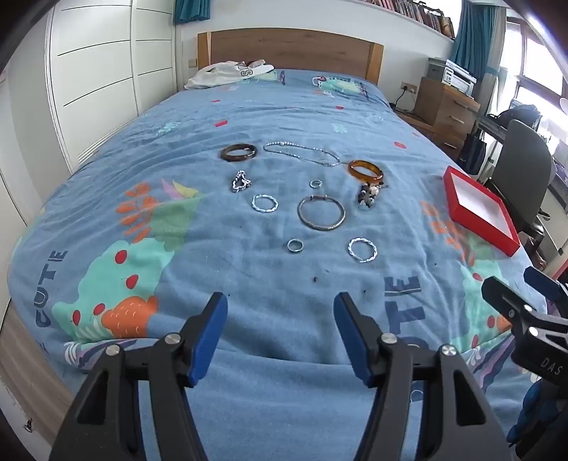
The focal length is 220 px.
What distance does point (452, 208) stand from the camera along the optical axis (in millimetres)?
335

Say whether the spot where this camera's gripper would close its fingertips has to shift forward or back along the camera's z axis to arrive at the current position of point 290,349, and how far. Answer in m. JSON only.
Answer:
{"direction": "forward", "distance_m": 0.059}

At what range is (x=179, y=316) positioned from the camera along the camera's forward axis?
0.662ft

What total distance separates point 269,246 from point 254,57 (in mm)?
1858

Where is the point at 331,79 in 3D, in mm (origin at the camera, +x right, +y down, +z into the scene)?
(340, -1094, 1173)

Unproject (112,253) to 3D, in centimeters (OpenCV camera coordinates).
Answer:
(-24.7, 2.2, 25.0)

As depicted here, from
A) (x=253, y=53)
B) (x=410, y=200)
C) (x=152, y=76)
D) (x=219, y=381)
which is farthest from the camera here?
(x=253, y=53)

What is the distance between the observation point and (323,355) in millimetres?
189

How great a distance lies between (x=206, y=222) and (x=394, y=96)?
2.123 metres

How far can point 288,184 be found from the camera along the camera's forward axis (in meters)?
0.361

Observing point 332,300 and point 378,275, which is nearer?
point 332,300

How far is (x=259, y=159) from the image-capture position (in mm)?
402

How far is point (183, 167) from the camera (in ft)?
1.252

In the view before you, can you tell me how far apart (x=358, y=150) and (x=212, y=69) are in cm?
141.1

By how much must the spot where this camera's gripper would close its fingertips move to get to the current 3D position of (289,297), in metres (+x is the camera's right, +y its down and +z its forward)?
(0.009, 0.027, 0.095)

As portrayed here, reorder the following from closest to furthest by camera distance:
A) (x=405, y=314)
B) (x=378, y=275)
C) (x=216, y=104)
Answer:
1. (x=405, y=314)
2. (x=378, y=275)
3. (x=216, y=104)

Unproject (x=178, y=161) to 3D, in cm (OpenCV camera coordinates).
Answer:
(-20.9, -15.7, 39.1)

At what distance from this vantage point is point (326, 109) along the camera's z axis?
2.465 feet

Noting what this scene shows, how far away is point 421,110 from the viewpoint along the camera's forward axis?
144.8 cm

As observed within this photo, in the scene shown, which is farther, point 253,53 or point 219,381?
point 253,53

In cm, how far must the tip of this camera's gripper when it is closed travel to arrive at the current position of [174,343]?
7.4

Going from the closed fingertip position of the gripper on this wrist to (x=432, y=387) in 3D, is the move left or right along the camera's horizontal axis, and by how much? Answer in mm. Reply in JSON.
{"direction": "right", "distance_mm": 56}

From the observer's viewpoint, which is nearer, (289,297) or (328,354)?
(328,354)

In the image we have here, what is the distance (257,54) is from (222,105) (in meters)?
1.170

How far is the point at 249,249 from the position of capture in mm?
270

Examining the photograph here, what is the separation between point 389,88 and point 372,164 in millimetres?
1786

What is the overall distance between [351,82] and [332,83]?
16.3 cm
